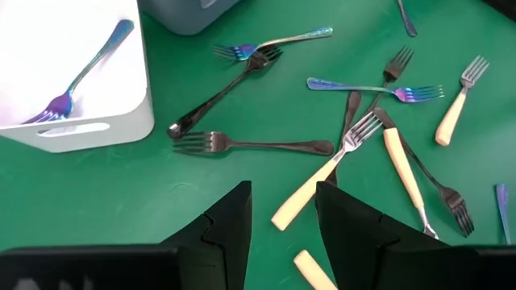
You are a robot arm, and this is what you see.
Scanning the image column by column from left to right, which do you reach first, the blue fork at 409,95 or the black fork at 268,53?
the black fork
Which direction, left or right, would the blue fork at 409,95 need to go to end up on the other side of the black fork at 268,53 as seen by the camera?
left
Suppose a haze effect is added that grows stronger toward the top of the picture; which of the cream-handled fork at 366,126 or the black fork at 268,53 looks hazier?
the black fork
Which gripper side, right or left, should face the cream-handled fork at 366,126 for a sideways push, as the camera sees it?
right
